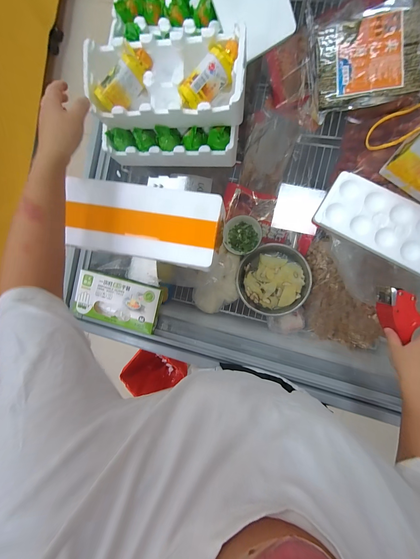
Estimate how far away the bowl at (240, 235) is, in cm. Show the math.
Edge pixels: (242, 215), (242, 255)
True span ≈ 12.4 cm
Span in the image = 255 - 215 = 40 px
Focal length ≈ 230 px
Depth = focal length * true span / span in the image = 230 * 12.4 / 40 = 71.3 cm
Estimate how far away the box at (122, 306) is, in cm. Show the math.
Edge pixels: (75, 291), (158, 313)
True span ≈ 21.0 cm
Span in the image = sqrt((158 - 75)^2 + (313 - 291)^2) = 86 px
Depth = focal length * true span / span in the image = 230 * 21.0 / 86 = 56.2 cm
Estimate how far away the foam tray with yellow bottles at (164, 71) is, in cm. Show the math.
Edge pixels: (83, 85), (245, 75)
True span ≈ 30.7 cm
Span in the image = sqrt((245 - 83)^2 + (85 - 75)^2) = 162 px
Depth = focal length * true span / span in the image = 230 * 30.7 / 162 = 43.6 cm
